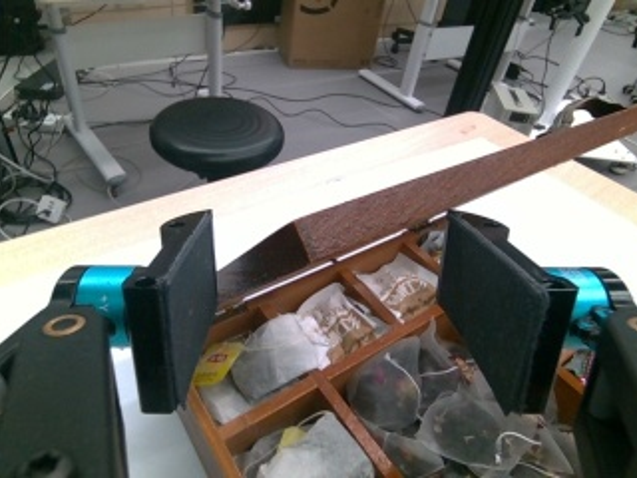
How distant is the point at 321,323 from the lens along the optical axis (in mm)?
276

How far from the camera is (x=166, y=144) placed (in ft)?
3.07

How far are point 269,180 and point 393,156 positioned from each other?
0.18 metres

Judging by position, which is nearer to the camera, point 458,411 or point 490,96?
point 458,411

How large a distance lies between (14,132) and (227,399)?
1913 millimetres

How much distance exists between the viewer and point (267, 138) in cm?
99.8

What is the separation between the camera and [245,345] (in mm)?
245

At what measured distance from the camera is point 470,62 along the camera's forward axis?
1.37m

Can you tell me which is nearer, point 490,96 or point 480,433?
point 480,433

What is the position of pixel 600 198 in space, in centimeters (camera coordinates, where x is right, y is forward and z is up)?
(35.0, 55.8, 5.1)

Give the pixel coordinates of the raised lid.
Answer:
(508, 168)

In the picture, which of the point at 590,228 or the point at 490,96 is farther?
the point at 490,96

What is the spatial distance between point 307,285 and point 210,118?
2.768 feet

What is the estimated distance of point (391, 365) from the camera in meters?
0.25

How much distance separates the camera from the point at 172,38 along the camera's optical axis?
1.68 metres

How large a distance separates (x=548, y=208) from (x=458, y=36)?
210.4 centimetres

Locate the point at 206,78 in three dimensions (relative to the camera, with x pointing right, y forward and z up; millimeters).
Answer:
(-615, 2315, 873)

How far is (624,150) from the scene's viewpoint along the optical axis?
222.8 cm
